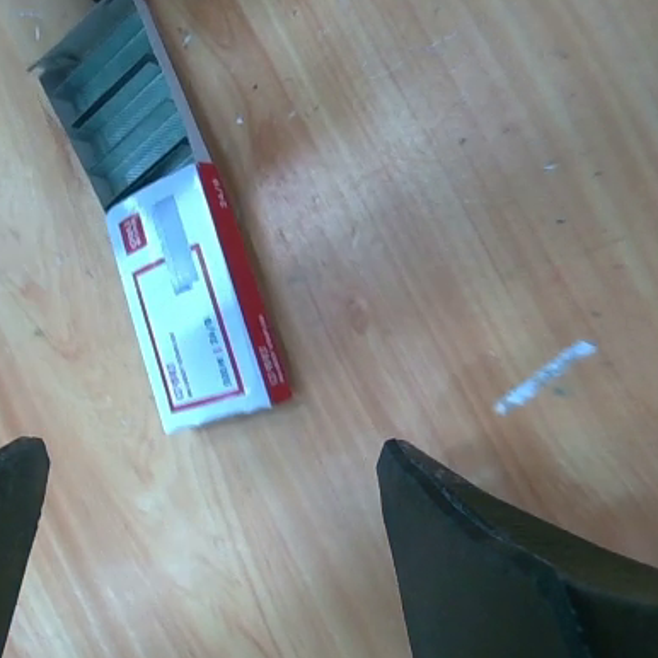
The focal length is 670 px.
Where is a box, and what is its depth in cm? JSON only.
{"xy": [212, 355], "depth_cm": 18.4}
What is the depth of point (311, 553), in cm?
19.3
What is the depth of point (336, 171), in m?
0.173
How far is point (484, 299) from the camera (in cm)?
16.0
